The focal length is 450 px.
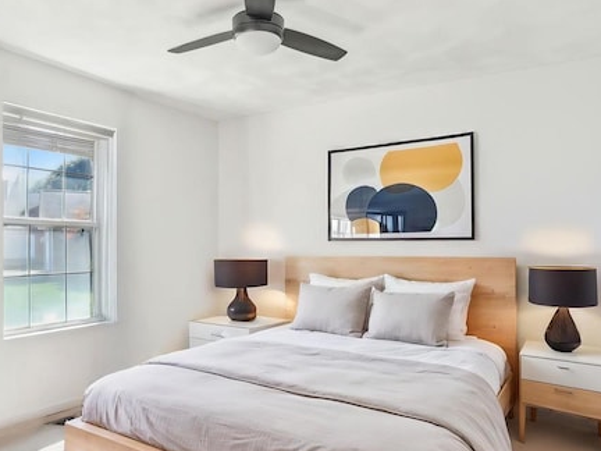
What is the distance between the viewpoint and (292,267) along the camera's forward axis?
4.30m

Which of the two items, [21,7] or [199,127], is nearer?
[21,7]

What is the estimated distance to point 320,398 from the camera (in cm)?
198

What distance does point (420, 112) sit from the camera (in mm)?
3791

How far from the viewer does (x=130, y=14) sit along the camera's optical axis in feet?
8.40

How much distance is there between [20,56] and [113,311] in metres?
2.00

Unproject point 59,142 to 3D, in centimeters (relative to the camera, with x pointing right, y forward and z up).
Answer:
(-188, 350, 64)

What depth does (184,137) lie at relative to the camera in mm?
4461

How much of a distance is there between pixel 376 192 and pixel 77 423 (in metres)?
2.79

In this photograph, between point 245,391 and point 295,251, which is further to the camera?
point 295,251

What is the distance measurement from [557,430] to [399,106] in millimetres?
2699

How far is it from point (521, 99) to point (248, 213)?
2.64 metres

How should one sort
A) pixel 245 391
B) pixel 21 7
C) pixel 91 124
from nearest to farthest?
pixel 245 391, pixel 21 7, pixel 91 124

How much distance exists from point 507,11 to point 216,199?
10.4 feet

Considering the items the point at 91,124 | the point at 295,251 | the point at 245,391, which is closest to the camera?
the point at 245,391

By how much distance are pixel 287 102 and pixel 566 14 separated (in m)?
2.29

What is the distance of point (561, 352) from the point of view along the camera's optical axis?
2.87 m

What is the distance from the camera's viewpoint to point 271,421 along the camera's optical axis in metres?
1.77

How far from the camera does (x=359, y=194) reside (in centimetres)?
403

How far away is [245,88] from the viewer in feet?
12.6

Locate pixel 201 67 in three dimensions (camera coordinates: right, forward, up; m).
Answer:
(-0.73, 3.34, 1.15)

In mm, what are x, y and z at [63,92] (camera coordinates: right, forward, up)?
(-1772, 3386, 988)
